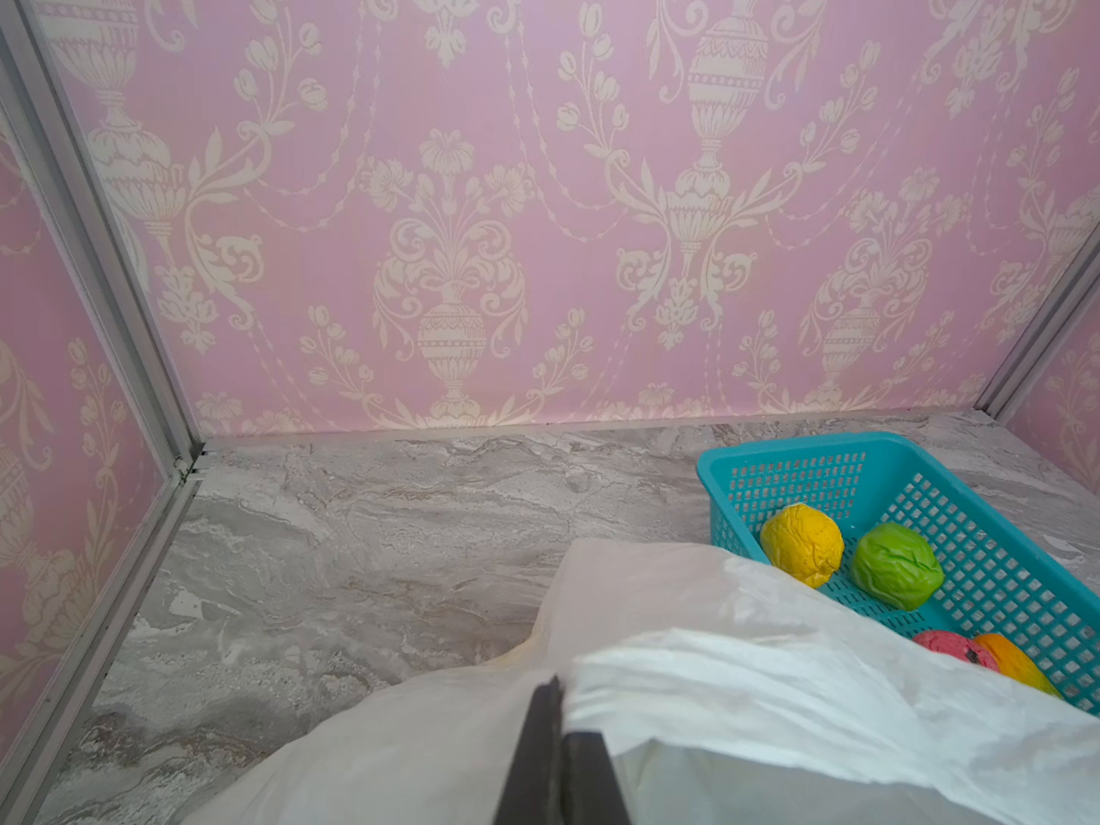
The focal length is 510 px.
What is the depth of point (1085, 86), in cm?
58.0
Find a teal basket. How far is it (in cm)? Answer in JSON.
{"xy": [867, 479], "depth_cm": 56.3}
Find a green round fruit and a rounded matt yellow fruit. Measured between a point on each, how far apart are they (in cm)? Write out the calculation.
Green round fruit: at (897, 573), depth ≈ 47.3 cm
Rounded matt yellow fruit: at (802, 542), depth ≈ 48.3 cm
Offset across the image ≈ 8.7 cm
Depth offset = 48.3 - 47.3 = 1.0 cm
Total distance = sqrt(offset across the image^2 + depth offset^2) = sqrt(8.7^2 + 1.0^2) = 8.8 cm
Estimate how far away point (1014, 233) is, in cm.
67.7
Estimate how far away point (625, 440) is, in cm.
67.4
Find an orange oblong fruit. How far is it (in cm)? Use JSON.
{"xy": [1002, 648], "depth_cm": 42.1}
